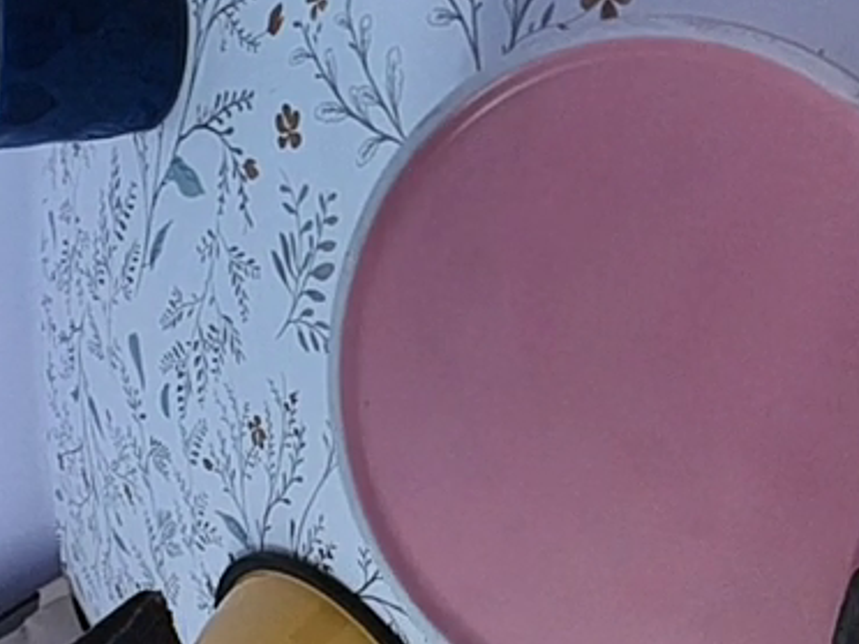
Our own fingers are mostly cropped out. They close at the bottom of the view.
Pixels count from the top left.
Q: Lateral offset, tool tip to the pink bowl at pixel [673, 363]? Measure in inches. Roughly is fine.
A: 1 inch right.
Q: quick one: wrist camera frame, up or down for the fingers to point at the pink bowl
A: Up.
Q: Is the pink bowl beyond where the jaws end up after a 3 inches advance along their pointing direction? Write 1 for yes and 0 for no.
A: 0
